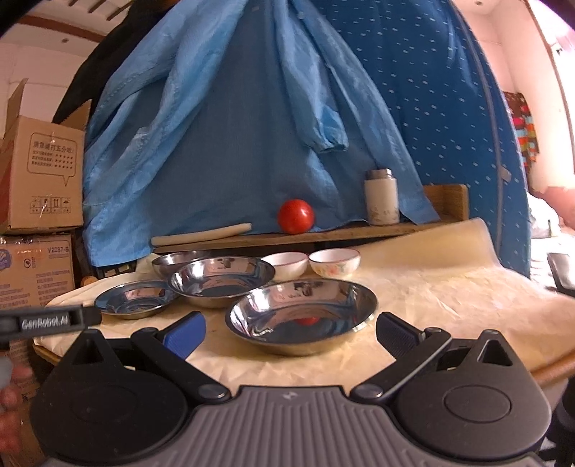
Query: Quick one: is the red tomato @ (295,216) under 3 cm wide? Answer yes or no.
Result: no
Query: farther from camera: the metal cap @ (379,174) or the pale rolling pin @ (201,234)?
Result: It's the pale rolling pin.
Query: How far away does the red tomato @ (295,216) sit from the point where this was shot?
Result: Approximately 49.5 cm.
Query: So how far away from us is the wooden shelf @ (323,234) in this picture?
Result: About 48.4 cm from the camera.
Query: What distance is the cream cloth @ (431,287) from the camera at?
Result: That's 32.3 cm.
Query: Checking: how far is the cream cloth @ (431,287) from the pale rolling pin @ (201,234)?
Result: approx 45.3 cm
